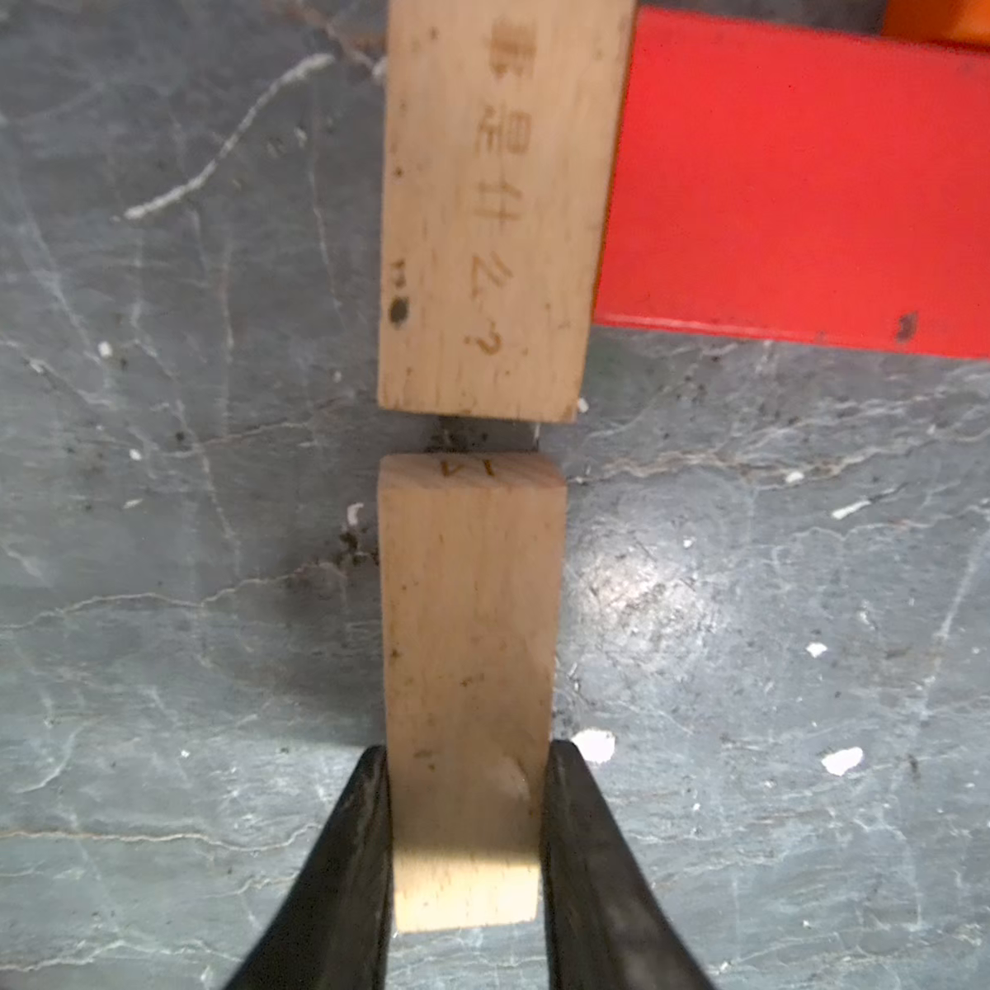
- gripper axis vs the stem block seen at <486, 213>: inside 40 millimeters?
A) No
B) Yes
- A) No
